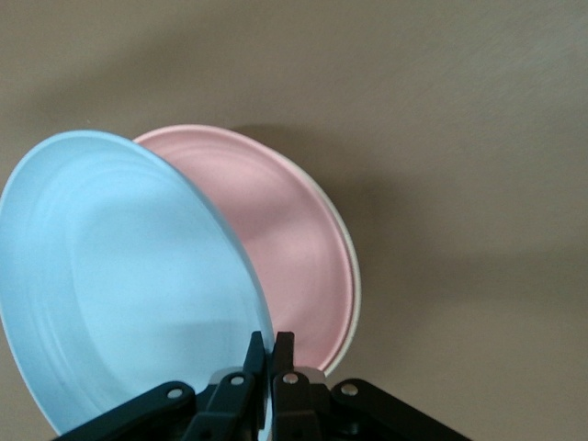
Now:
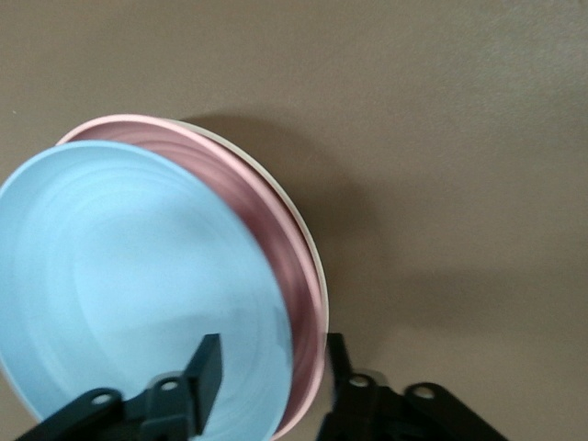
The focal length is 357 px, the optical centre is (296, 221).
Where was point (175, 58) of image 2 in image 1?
[231, 74]
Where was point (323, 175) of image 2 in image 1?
[355, 178]
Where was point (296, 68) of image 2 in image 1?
[336, 88]
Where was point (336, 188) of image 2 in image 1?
[366, 190]
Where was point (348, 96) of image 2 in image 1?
[379, 113]
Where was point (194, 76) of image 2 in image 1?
[247, 91]
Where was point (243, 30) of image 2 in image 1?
[292, 54]
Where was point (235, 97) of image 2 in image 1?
[282, 110]
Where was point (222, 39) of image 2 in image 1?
[273, 60]
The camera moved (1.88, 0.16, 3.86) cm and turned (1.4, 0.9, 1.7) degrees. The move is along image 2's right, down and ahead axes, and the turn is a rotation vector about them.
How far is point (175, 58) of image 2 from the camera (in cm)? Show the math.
Match in image 1: (231, 74)
Lens distortion: small
Without the rotation = (231, 74) rotated by (-1.4, -0.9, -1.7) degrees = (222, 86)
Parallax in x = 222 - 175 = 47 px
Pixels from centre = 222 - 296 = -74 px
Depth = (focal length * move right - pixels from centre * move ahead) / parallax = (357 * 1.88 - (-74) * 3.86) / 47 = (671.16 - (-285.64)) / 47 = 956.8 / 47 = 20.4 cm
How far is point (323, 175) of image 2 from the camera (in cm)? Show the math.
Match in image 1: (355, 178)
Lens distortion: small
Without the rotation = (355, 178) rotated by (-1.4, -0.9, -1.7) degrees = (348, 185)
Parallax in x = 348 - 323 = 25 px
Pixels from centre = 348 - 296 = 52 px
Depth = (focal length * move right - pixels from centre * move ahead) / parallax = (357 * 1.88 - 52 * 3.86) / 25 = (671.16 - 200.72) / 25 = 470.44 / 25 = 18.8 cm
